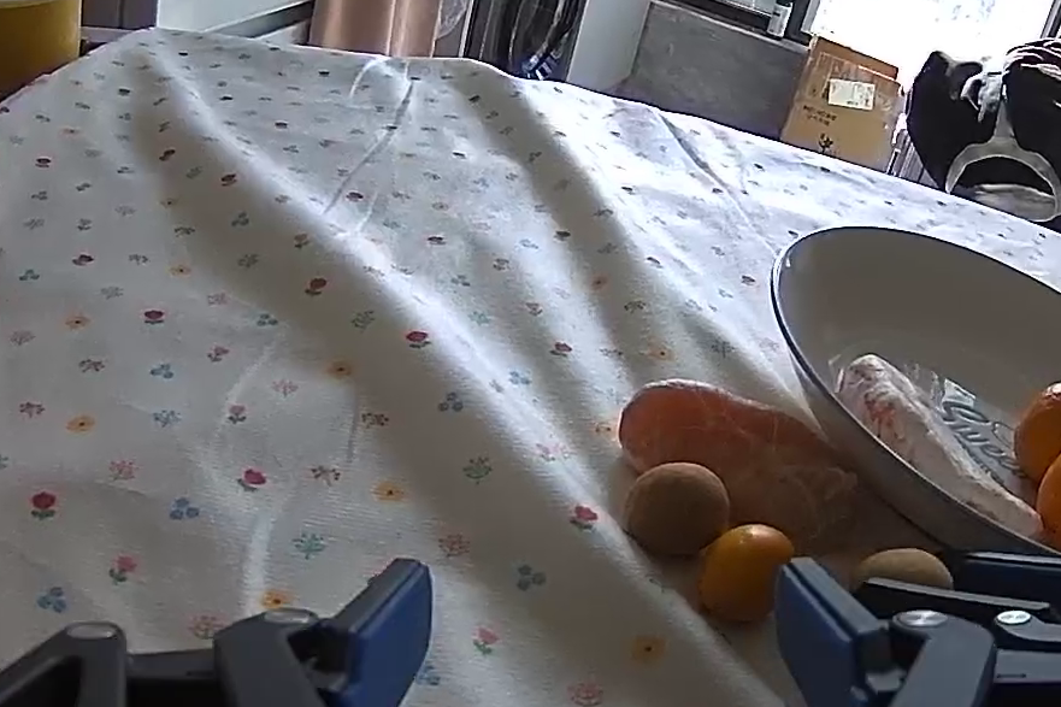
Query: Dragging the mouse pointer from the small brown round fruit at column 675, row 508 to the yellow tape roll at column 12, row 24 in this image, which way would it move, right or left?
1) left
2) right
Result: 1) left
Query: If someone who confuses left with right were asked to point at the object on the right here, which would they point at, the small brown round fruit at column 675, row 508 or the yellow tape roll at column 12, row 24?
1) the yellow tape roll
2) the small brown round fruit
Result: 1) the yellow tape roll
